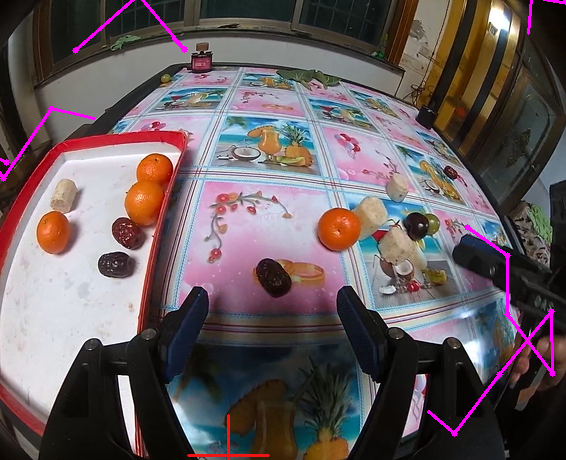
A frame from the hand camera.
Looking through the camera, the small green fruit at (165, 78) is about 38.6 centimeters away.
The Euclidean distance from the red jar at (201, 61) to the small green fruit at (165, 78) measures 11.4 centimeters.
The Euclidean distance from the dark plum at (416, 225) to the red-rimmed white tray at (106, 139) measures 36.4 centimeters.
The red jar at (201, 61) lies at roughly 42.5 centimeters from the camera.
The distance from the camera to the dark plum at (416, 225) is 19.1 centimeters.
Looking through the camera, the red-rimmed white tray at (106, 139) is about 18.8 centimeters away.
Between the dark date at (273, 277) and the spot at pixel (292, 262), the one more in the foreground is the dark date at (273, 277).
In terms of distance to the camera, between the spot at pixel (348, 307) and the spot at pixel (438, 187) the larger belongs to the spot at pixel (438, 187).
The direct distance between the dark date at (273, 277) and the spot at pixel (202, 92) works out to 40.4 centimeters.
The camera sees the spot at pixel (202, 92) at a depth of 35.7 centimeters.
